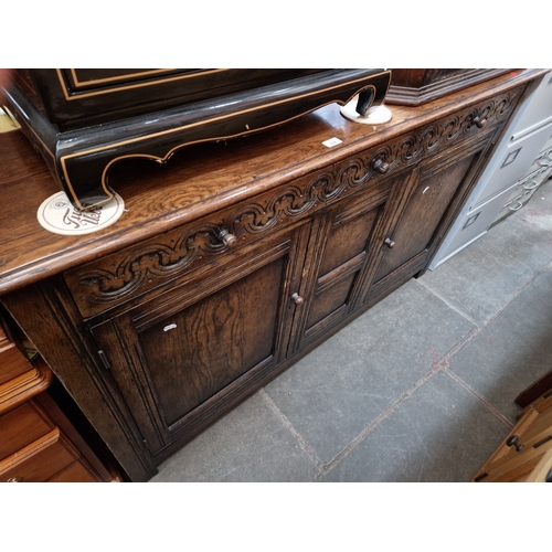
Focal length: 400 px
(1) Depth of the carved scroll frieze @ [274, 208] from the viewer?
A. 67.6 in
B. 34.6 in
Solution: B. 34.6 in
